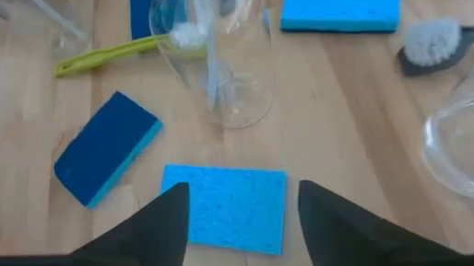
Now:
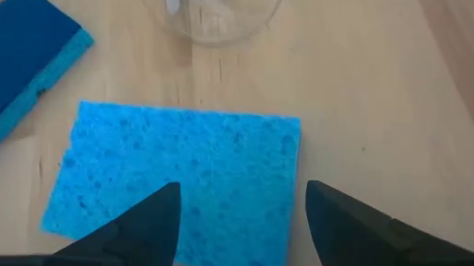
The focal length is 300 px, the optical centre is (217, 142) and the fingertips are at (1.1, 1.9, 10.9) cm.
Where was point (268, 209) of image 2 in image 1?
[271, 218]
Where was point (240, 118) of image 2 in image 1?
[253, 171]
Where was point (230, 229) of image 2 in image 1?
[252, 229]
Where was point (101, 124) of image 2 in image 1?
[178, 177]
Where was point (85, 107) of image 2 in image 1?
[168, 167]
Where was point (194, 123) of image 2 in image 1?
[229, 175]
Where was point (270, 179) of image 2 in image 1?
[271, 202]
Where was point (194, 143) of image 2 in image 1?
[230, 185]
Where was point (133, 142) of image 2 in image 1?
[197, 186]
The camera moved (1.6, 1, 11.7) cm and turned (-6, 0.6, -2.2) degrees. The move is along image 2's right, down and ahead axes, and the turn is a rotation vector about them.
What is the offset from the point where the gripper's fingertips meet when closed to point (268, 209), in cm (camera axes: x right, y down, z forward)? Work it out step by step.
In image 1: (271, 218)
Lens distortion: small
Without the rotation = (271, 218) rotated by (6, -0.6, 2.2) degrees = (264, 187)
Shift in y = 187 - 209 = -22 px
Pixels from centre = 187 - 142 = 45 px
Depth = (focal length * move down - pixels from centre * move ahead) / shift = (300 * 1 - 45 * 11.7) / (-22) = (300 - 526.5) / (-22) = -226.5 / (-22) = 10.3 cm
Right of the camera = (x - centre x) * depth / focal length = (268 - 217) * 10.3 / 300 = 1.8 cm
Down from the camera = (y - centre y) * depth / focal length = (209 - 142) * 10.3 / 300 = 2.3 cm
From the fingertips = (right, down, depth) - fingertips = (1.8, 2.3, 10.3) - (1.1, 1.9, 10.9) = (0.7, 0.4, -0.6) cm
Between the fingers? yes
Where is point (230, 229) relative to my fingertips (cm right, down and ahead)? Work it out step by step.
In image 1: (252, 229)
Lens distortion: small
Without the rotation = (252, 229) rotated by (6, -0.6, 2.2) degrees = (245, 197)
Shift in y = 197 - 229 = -32 px
Pixels from centre = 197 - 142 = 55 px
Depth = (focal length * move down - pixels from centre * move ahead) / shift = (300 * 1 - 55 * 11.7) / (-32) = (300 - 643.5) / (-32) = -343.5 / (-32) = 10.7 cm
Right of the camera = (x - centre x) * depth / focal length = (230 - 217) * 10.7 / 300 = 0.5 cm
Down from the camera = (y - centre y) * depth / focal length = (229 - 142) * 10.7 / 300 = 3.1 cm
From the fingertips = (right, down, depth) - fingertips = (0.5, 3.1, 10.7) - (1.1, 1.9, 10.9) = (-0.6, 1.2, -0.2) cm
Between the fingers? maybe
